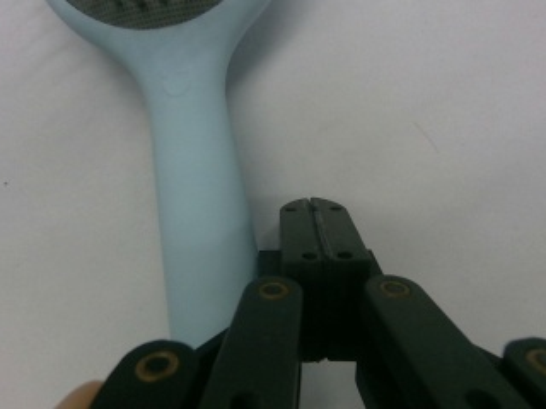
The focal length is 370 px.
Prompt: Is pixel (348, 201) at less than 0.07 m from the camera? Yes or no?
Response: no

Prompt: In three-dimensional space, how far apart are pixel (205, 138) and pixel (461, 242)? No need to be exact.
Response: 0.08 m

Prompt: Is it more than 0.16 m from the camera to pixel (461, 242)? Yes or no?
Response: no

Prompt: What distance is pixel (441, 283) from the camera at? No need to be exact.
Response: Roughly 0.11 m.

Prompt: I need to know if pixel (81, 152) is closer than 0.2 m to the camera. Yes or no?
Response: yes

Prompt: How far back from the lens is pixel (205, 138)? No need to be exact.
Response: The camera is 0.10 m from pixel (205, 138).

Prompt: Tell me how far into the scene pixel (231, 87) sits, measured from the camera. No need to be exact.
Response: That's 0.11 m.

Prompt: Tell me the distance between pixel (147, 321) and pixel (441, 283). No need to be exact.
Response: Estimated: 0.09 m.

